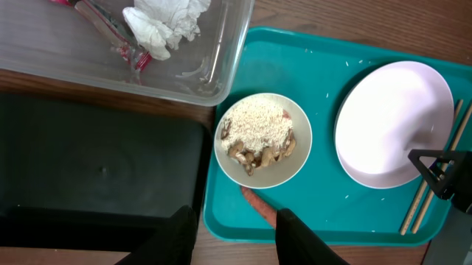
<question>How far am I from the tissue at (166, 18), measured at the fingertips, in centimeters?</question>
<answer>22.6 cm</answer>
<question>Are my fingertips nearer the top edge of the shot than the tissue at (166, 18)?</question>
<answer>no</answer>
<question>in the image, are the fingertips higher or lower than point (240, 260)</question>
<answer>higher</answer>
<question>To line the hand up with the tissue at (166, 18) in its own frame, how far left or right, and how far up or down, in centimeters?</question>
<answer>left 7.3 cm, up 7.0 cm</answer>
